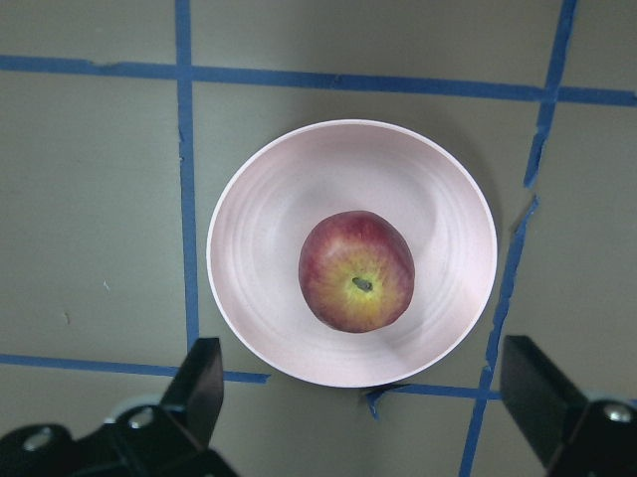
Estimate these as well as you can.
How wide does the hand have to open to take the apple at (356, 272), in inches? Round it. 3
